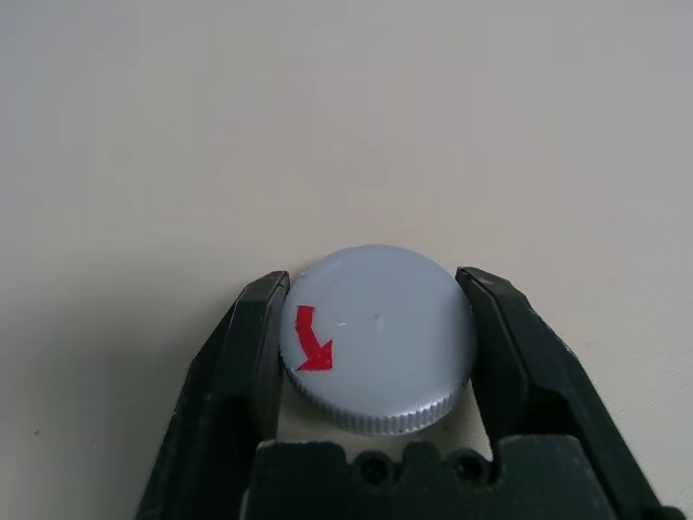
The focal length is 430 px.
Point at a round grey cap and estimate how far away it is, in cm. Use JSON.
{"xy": [378, 336], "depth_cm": 10.1}
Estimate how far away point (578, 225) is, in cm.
14.3
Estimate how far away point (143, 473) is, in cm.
11.3
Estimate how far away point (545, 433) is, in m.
0.079
